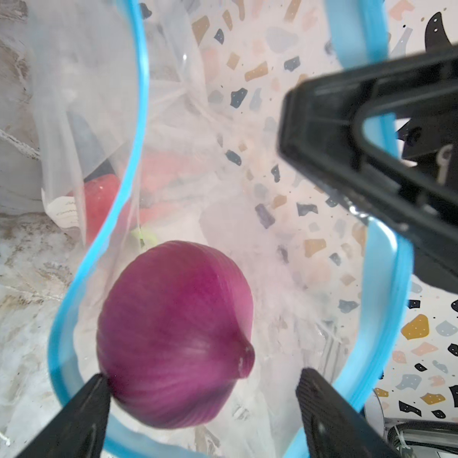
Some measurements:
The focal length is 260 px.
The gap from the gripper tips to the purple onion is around 2.2 centimetres.
